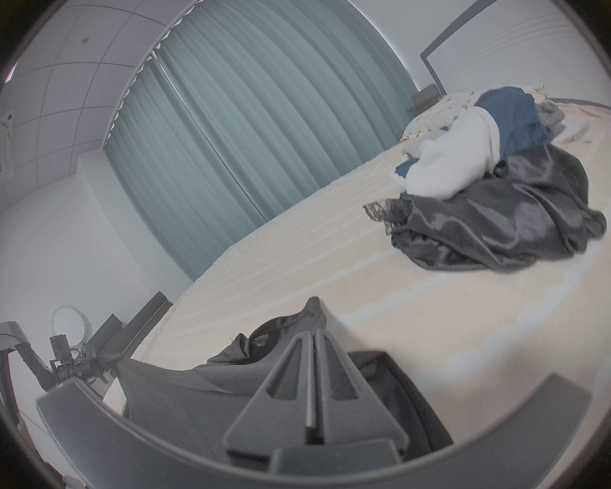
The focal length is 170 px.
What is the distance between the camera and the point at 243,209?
5.057 feet

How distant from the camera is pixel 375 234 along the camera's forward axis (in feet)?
0.848

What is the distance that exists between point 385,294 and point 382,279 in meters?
0.023

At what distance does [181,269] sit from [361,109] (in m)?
2.806

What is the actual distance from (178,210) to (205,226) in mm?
385

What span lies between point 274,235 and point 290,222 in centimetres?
9.3

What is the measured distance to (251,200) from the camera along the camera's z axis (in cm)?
148.3

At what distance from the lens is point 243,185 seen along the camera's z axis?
56.12 inches

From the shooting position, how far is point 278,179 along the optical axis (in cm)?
137.0

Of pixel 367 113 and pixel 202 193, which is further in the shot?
pixel 202 193

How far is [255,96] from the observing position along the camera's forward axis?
3.451 feet

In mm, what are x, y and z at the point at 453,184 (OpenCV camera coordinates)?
(155, -63, 140)

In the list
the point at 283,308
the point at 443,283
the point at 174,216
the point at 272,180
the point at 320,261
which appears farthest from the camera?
the point at 174,216

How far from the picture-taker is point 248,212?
60.89 inches

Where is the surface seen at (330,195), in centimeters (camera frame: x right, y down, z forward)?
(10.5, -20.4, 70.7)

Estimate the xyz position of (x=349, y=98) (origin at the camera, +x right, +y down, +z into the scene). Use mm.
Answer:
(316, -1065, 1010)

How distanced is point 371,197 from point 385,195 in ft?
0.150

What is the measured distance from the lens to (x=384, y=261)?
0.199 metres

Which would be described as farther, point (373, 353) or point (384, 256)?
point (384, 256)

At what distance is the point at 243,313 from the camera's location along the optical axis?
30.2cm

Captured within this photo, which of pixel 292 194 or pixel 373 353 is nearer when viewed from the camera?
pixel 373 353

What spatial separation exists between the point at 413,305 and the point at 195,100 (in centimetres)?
195.8

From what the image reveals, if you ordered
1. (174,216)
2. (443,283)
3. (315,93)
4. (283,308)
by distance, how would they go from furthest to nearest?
(174,216)
(315,93)
(283,308)
(443,283)
